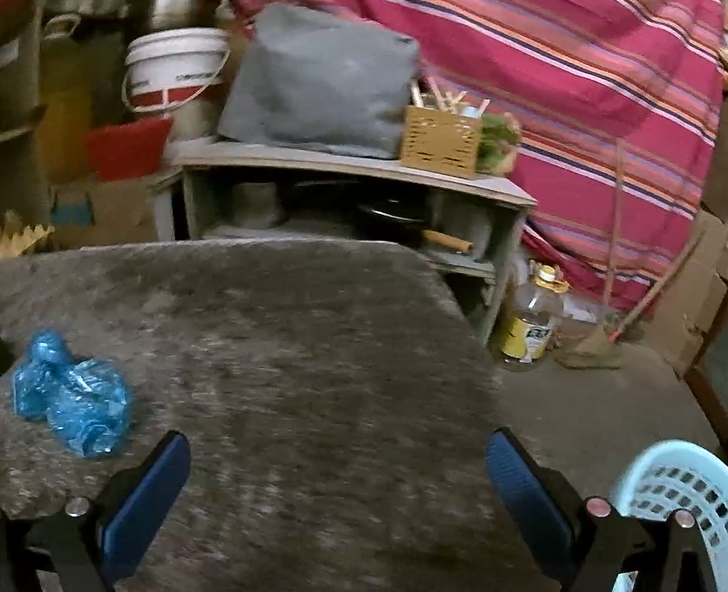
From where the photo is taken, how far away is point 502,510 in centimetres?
16.9

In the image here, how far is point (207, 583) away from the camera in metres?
0.117

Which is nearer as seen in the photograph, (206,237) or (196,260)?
(196,260)

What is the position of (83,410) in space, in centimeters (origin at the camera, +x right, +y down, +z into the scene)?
(-17.0, 6.7, 16.3)

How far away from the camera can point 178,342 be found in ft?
0.868

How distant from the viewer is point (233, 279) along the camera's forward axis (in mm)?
350

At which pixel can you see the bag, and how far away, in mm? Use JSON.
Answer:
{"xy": [71, 398], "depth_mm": 166}

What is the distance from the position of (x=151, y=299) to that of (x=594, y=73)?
1.301 m

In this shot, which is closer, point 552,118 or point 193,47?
point 193,47

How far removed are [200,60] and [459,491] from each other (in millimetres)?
1035

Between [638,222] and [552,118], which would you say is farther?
[638,222]

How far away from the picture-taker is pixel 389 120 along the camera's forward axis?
2.316 feet

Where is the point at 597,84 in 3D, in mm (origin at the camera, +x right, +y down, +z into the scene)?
(758, -692, 832)

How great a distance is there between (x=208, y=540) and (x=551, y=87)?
1247 mm

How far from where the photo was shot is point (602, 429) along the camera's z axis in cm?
87.4

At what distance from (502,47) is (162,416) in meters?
1.159

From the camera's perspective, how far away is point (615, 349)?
118.2cm

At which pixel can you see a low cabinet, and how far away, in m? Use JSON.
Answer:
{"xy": [353, 197], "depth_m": 0.815}

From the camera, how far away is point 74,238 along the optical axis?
24.95 inches

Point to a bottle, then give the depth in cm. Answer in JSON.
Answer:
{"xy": [535, 320], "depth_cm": 99.4}
